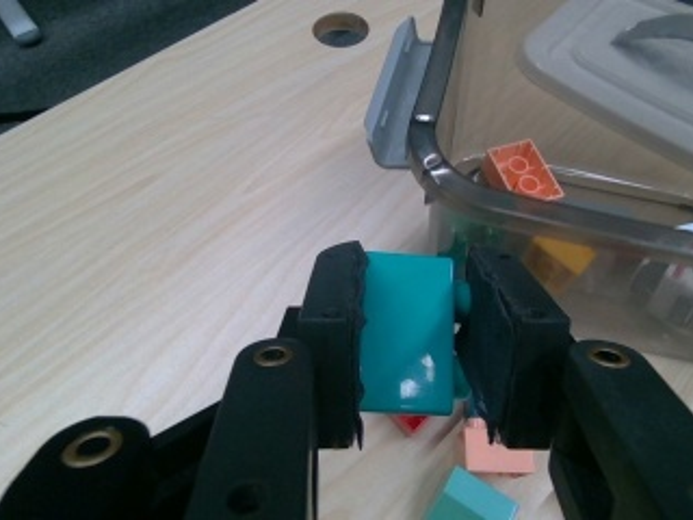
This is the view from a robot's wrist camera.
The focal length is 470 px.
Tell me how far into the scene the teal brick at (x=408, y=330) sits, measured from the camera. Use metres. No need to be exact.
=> Approximately 0.10 metres.
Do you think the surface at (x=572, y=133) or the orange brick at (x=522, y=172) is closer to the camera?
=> The nearer one is the orange brick at (x=522, y=172).
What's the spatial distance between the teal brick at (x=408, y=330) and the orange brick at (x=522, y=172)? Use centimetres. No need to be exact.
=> Around 23 centimetres, point to point.
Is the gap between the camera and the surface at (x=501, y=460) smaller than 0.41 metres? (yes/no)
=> Yes
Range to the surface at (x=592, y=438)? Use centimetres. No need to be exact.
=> 6 centimetres.
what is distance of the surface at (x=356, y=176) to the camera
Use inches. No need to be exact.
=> Looks like 13 inches.
